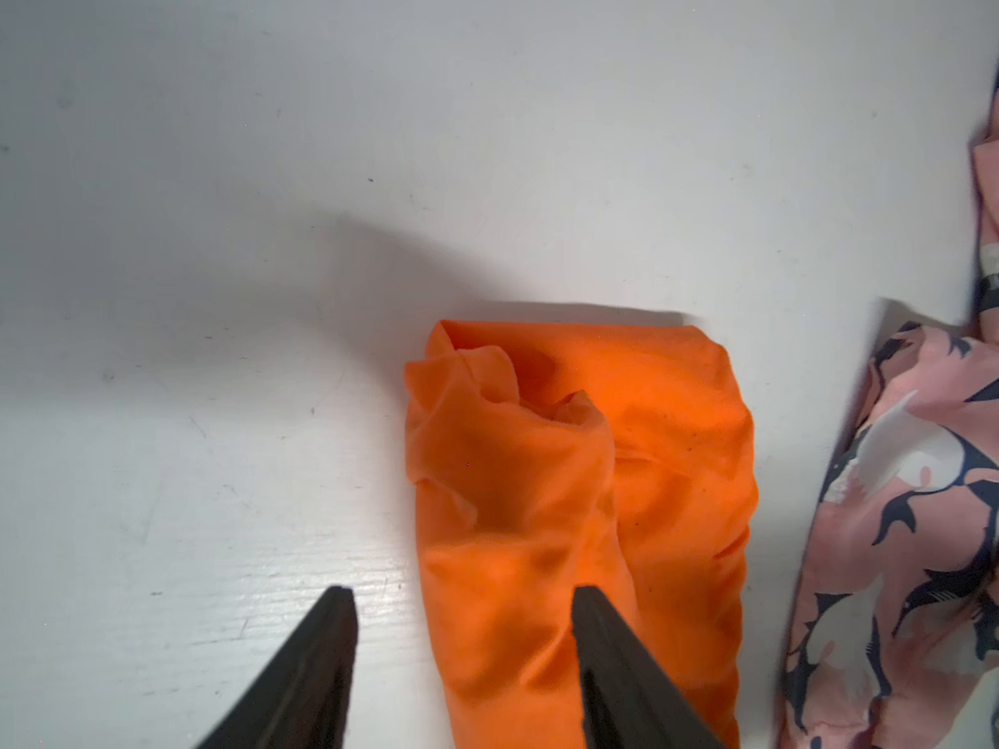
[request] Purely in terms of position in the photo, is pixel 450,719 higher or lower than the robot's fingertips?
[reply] Lower
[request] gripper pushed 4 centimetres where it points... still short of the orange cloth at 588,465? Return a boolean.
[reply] True
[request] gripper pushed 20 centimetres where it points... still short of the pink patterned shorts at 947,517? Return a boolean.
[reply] False
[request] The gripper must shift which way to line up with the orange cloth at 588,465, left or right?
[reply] Right
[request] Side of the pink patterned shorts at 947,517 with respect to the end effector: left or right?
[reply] Right
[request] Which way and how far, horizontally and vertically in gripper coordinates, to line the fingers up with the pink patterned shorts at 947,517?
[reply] 34.1 centimetres to the right / 13.7 centimetres down
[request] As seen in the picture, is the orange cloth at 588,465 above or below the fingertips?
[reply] Above
